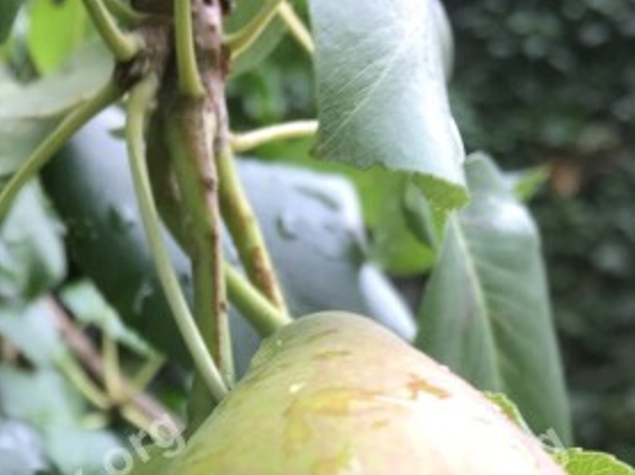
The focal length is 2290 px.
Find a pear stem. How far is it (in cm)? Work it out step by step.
Pixel: (158, 236)
Opposite edges: (133, 90), (215, 400)
Span in pixels = sqrt((215 - 133)^2 + (400 - 90)^2) = 321 px
Actual span: about 4.7 cm
Depth = focal length * actual span / span in pixels = 2290 * 4.7 / 321 = 33.5 cm
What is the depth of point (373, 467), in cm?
25.1
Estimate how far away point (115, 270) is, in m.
0.457
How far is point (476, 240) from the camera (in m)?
0.456
